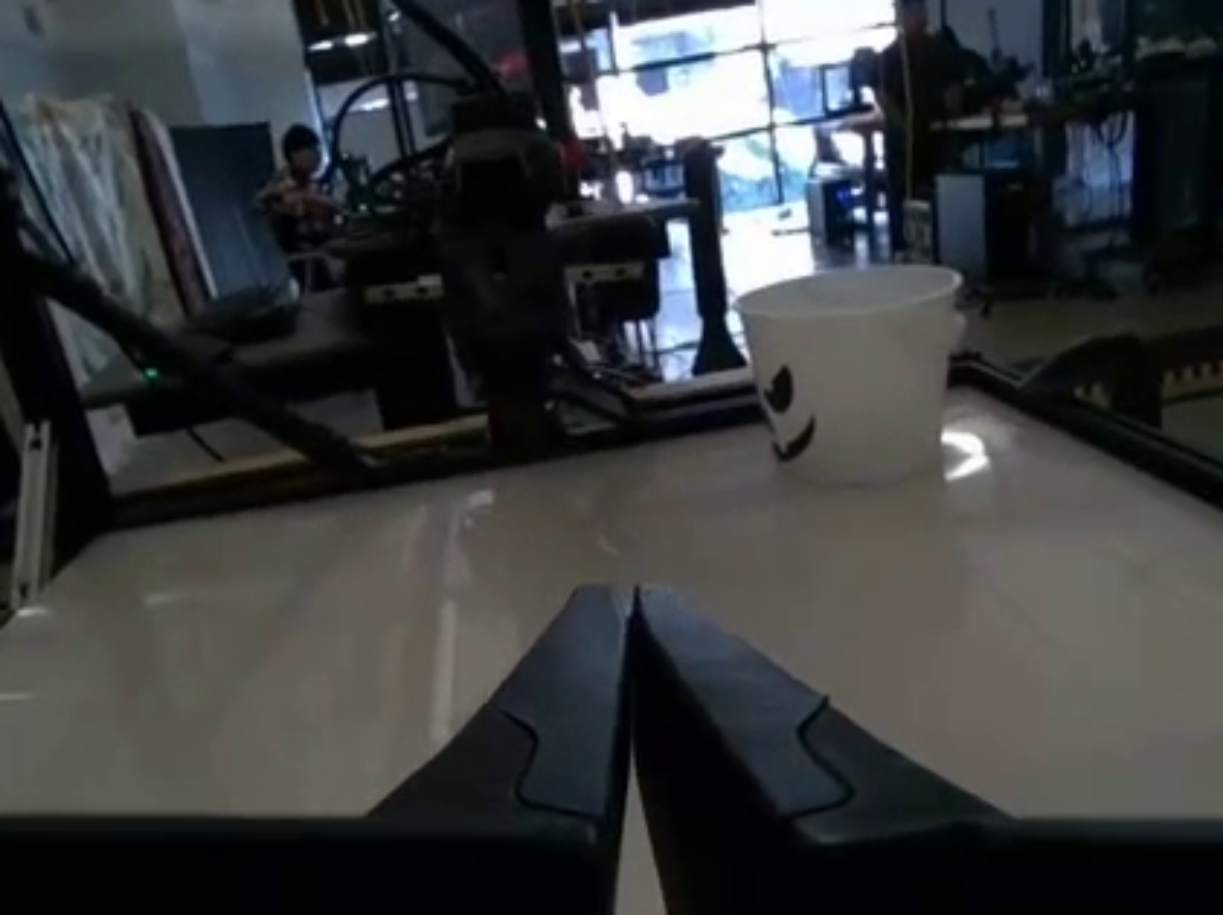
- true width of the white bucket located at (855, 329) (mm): 115
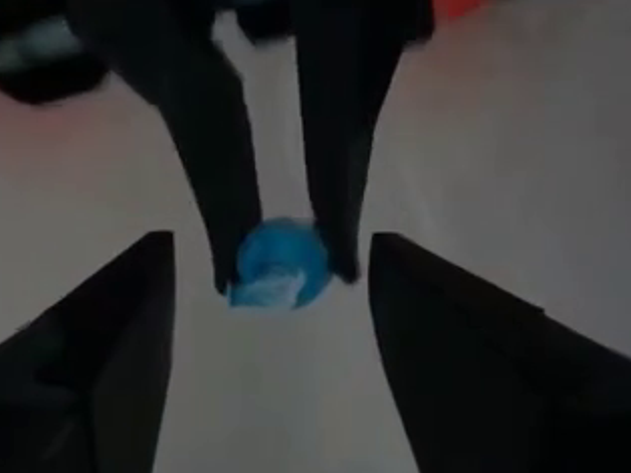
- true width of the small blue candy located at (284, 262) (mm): 19
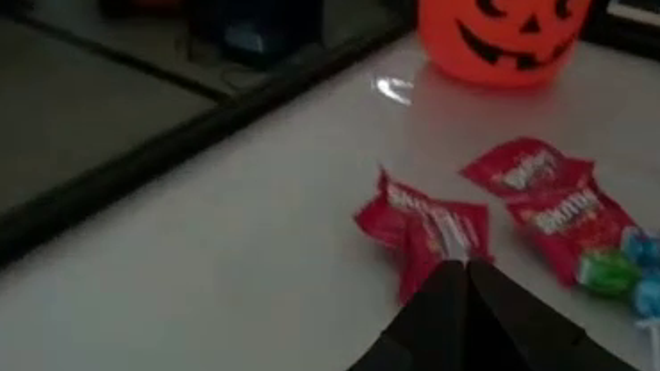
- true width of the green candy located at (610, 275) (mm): 35
